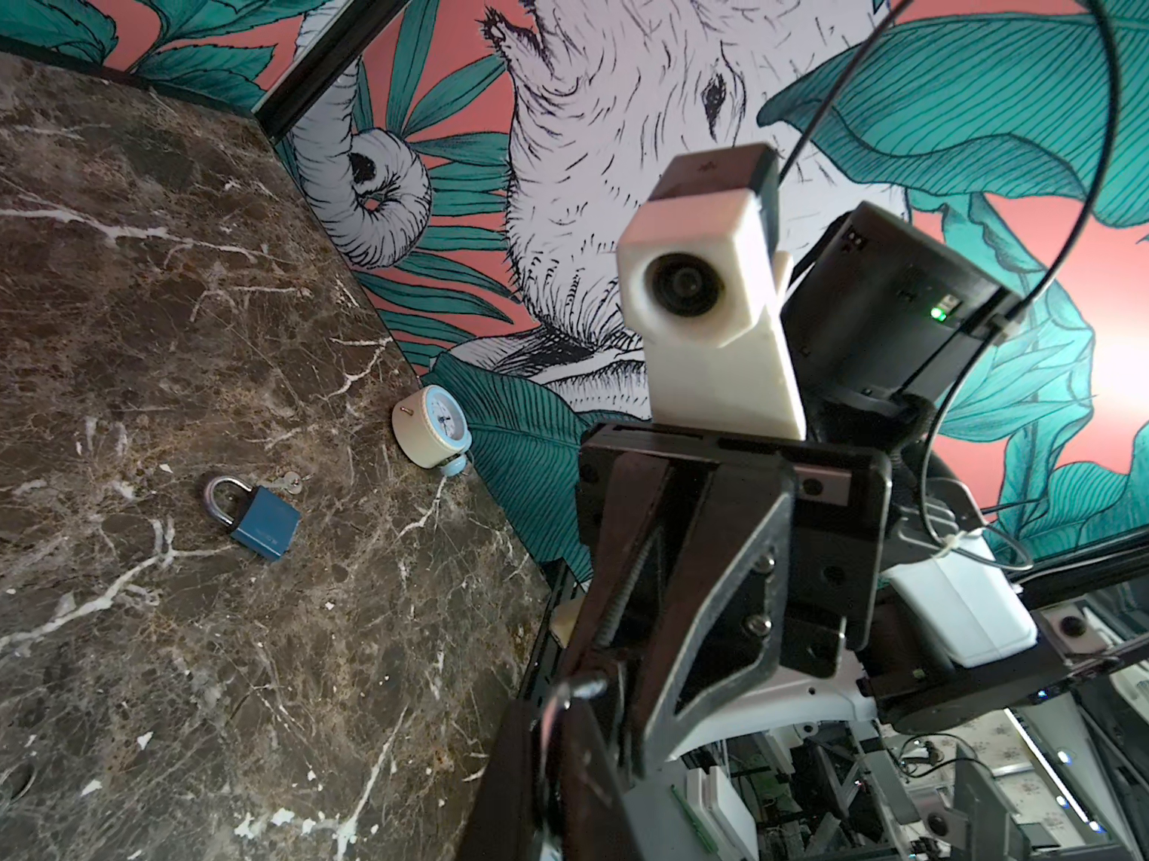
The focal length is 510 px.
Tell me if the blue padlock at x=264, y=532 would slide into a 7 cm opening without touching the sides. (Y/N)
Y

